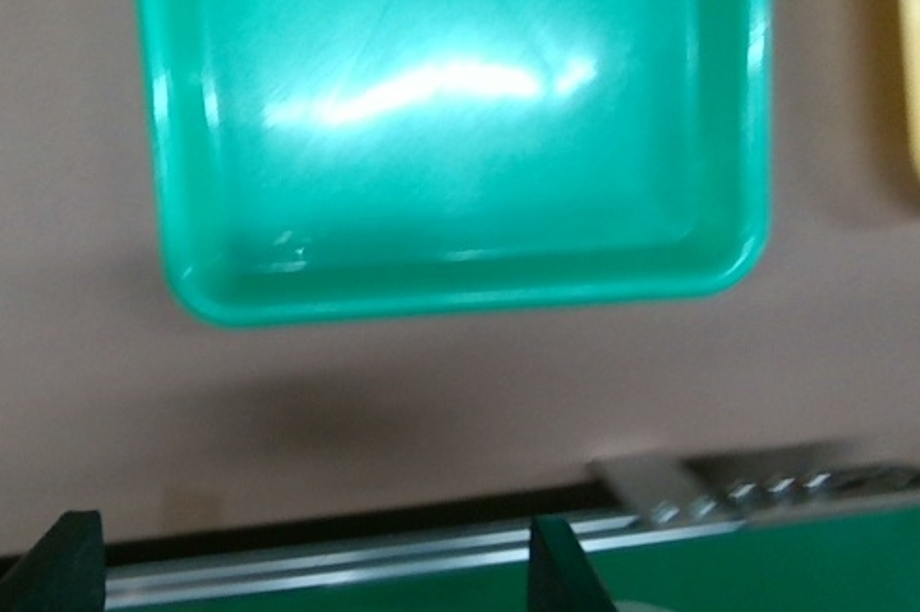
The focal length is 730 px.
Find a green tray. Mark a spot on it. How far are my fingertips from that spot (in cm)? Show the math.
Where the fingertips would meet: pixel (323, 536), depth ≈ 16.4 cm
Green tray: pixel (235, 194), depth ≈ 32.4 cm
Ahead = object depth − fingertip depth = 32.4 − 16.4 = 16.0 cm
Right of the fingertips ≈ -5.0 cm
Down from the fingertips ≈ -9.4 cm
Total distance = √(ahead² + right² + down²) = √(16.0² + (-5.0)² + (-9.4)²) = 19.2 cm
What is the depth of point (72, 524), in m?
0.14
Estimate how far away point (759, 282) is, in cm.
32.8
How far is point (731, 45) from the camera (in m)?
0.30
